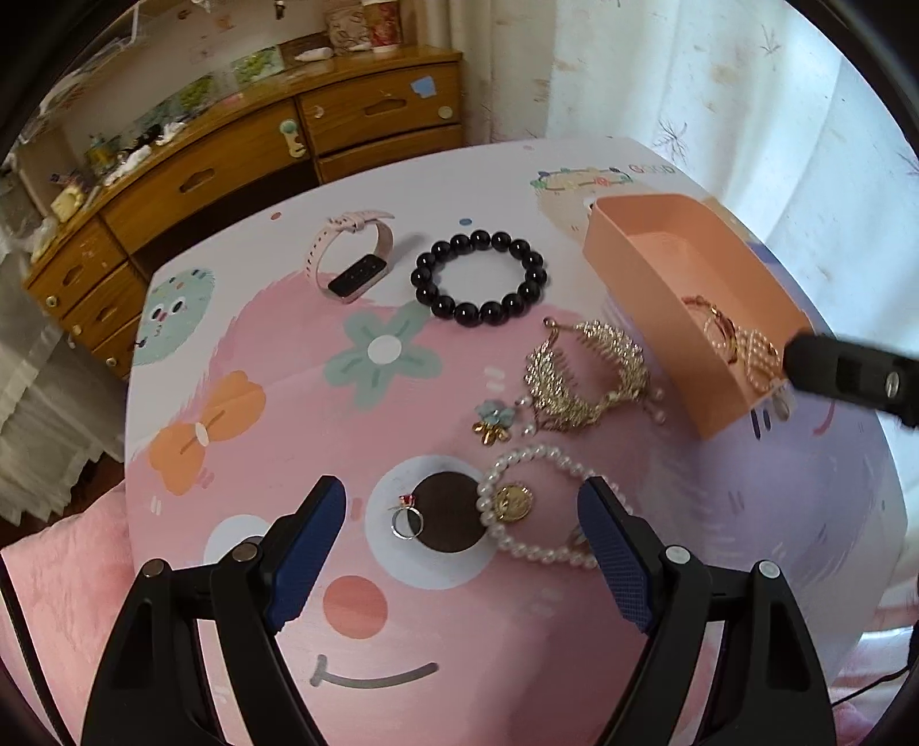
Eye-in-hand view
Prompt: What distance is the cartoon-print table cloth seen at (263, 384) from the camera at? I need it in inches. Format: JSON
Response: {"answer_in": 8.1}

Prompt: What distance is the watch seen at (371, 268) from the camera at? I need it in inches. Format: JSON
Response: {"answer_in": 9.4}

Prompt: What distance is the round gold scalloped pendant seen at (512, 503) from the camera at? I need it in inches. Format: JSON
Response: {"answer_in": 6.6}

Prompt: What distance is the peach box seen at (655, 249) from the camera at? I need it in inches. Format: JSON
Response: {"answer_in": 9.9}

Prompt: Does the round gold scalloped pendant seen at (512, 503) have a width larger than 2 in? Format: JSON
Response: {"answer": false}

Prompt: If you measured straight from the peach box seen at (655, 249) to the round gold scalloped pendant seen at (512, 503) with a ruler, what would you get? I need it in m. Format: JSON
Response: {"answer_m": 0.241}

